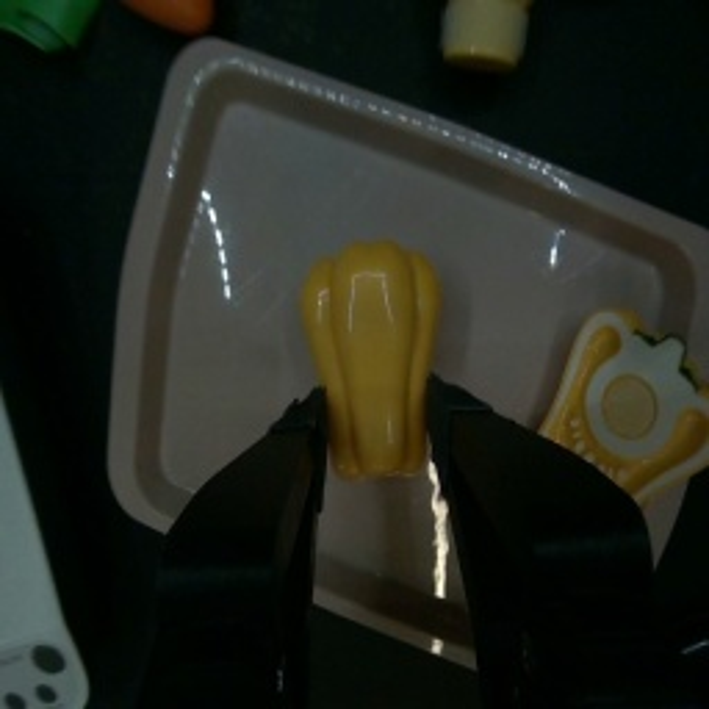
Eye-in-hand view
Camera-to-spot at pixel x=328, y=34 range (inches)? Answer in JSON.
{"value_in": 7.4}

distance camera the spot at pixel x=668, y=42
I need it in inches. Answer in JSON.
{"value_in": 6.9}

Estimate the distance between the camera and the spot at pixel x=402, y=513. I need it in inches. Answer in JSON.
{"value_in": 8.2}

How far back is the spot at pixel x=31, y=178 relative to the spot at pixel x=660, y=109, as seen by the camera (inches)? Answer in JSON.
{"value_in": 1.3}

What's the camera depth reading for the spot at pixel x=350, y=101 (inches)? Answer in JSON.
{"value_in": 7.0}

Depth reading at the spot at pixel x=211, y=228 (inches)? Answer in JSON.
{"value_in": 8.0}

